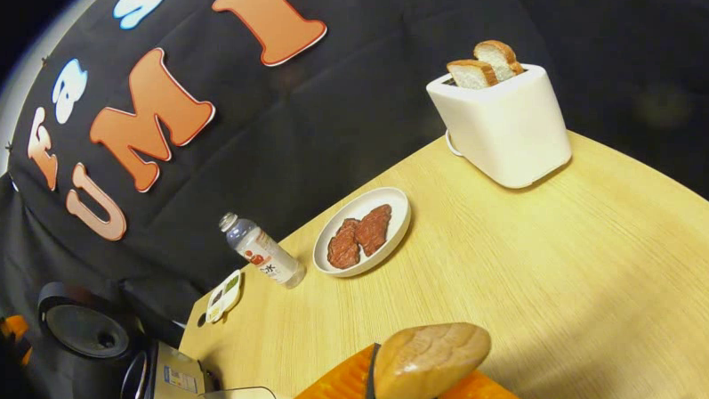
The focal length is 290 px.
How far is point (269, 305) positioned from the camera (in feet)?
1.80

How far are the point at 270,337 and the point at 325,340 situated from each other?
154mm

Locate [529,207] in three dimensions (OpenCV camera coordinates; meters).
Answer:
(0.227, 0.008, 0.322)

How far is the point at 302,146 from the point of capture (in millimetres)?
699

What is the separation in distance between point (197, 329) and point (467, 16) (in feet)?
4.11

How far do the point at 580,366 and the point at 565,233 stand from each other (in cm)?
17.1

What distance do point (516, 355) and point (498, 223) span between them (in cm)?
19.8

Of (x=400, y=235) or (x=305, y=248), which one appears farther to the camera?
(x=305, y=248)

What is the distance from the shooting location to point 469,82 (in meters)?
0.34

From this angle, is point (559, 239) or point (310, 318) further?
point (310, 318)

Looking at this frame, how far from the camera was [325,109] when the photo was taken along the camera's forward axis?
65.5 centimetres

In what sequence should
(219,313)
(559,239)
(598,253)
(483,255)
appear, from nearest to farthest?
(598,253), (559,239), (483,255), (219,313)

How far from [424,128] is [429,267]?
45.5 cm

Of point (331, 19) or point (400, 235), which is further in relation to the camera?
point (331, 19)

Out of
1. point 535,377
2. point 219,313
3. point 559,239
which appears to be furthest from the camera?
point 219,313

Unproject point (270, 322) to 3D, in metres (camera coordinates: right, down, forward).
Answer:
(-0.172, 0.267, 0.496)

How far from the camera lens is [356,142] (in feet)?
2.30

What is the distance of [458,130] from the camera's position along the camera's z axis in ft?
1.36

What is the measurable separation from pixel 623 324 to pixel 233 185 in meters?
0.84

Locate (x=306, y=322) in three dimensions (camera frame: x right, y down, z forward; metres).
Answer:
(-0.086, 0.229, 0.430)

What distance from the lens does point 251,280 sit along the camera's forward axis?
721mm

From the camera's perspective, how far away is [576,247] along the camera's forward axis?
0.23 meters

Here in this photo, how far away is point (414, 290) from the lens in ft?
1.12
